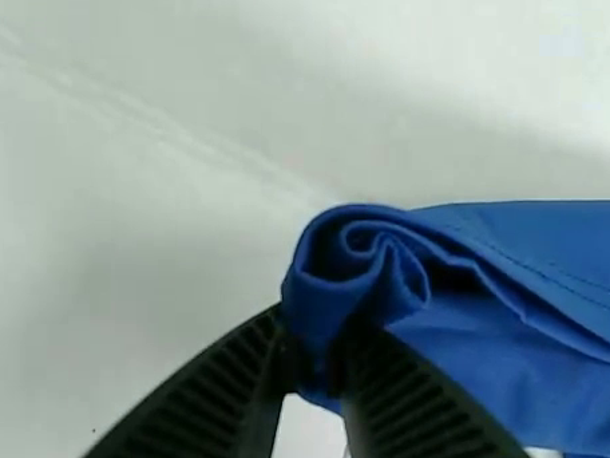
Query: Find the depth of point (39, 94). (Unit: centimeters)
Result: approx. 25.2 cm
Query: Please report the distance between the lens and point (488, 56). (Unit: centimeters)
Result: approx. 22.3 cm
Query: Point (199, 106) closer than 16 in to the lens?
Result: yes
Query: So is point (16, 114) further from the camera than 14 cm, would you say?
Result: yes
